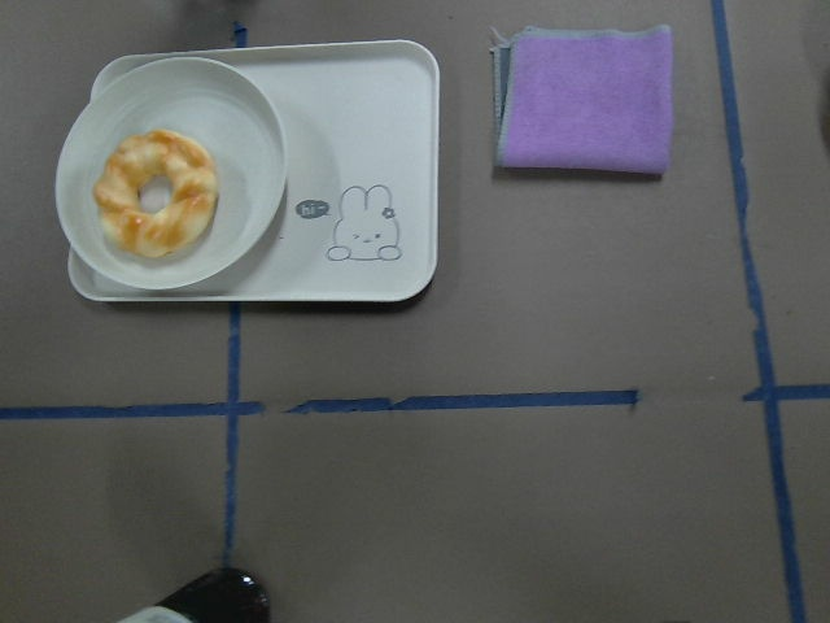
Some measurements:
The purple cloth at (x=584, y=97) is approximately 0.134 meters in width.
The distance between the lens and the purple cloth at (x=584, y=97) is 0.463 meters.
